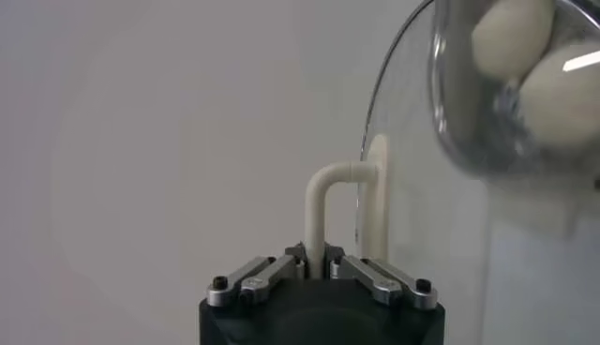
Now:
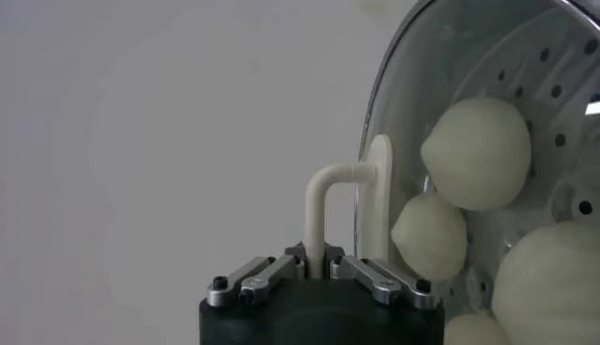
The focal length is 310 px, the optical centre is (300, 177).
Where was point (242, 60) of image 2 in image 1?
out of view
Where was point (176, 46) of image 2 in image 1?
out of view
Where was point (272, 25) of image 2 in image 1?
out of view
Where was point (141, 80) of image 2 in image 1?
out of view
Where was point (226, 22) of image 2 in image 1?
out of view
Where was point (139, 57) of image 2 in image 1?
out of view
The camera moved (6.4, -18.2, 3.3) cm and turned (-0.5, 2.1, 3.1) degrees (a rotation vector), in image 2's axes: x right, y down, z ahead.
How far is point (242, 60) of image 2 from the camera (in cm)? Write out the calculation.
Same point in image 1: out of view, so can't triangulate
Depth ≈ 49.2 cm
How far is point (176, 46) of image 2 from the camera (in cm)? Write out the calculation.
Same point in image 1: out of view, so can't triangulate
Depth ≈ 48.8 cm
